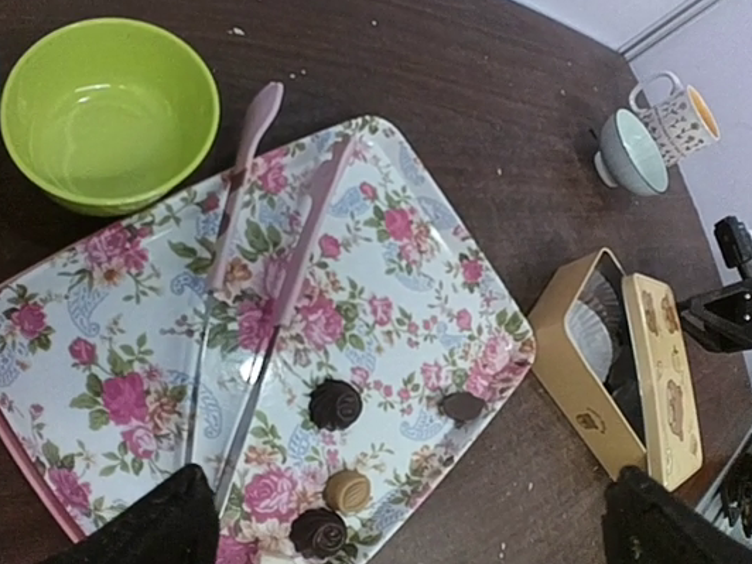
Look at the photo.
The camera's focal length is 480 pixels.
Which way should the flowered tray at (81, 345) slide to get closer to the centre of the photo, left or right?
right
Nudging the green bowl at (109, 118) so it sits further from the image's vertical centre line means moving it which way, left or right?
left
Which way does the flowered tray at (81, 345) travel if it's shoved inward, toward the photo's middle, left or right?
right
To get the green bowl at (109, 118) out of the picture by the longest sideways route, do I slide it left or right?
right
